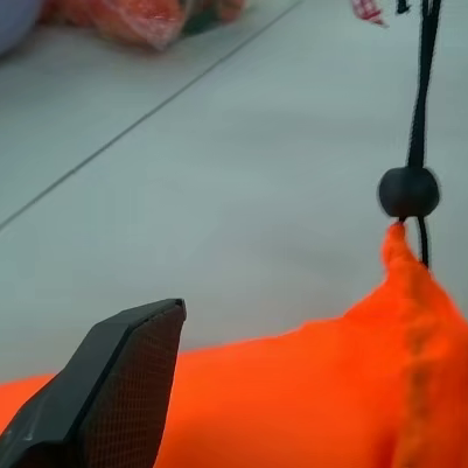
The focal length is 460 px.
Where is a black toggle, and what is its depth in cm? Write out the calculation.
Location: (409, 189)
Opposite edges: (378, 193), (439, 193)
Size in the image = 439 − 378 = 61 px
True size ≈ 1.6 cm
Depth = focal length × true size / size in the image = 460 × 1.6 / 61 = 12.1 cm
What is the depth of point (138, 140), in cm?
26.4
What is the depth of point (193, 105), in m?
0.291
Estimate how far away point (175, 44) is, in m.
0.350
